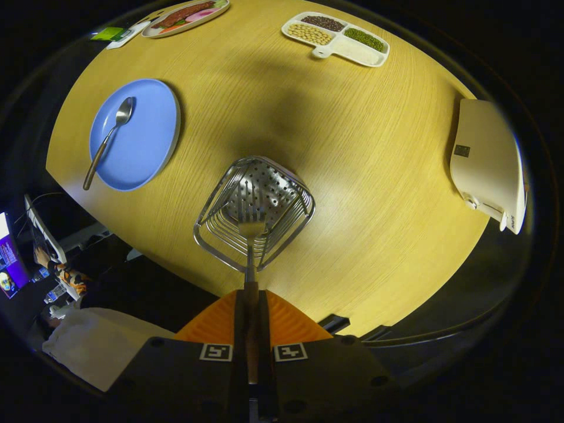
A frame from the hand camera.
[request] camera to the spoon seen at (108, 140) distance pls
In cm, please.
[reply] Estimated at 21.4 cm.
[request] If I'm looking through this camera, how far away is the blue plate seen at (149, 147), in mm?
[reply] It's about 225 mm away.
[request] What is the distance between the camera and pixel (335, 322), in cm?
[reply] About 31.3 cm.
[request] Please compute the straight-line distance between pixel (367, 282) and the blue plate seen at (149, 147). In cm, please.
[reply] My estimate is 43.0 cm.
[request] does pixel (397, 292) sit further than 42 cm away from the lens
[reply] no
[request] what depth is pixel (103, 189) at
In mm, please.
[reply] About 256 mm from the camera.
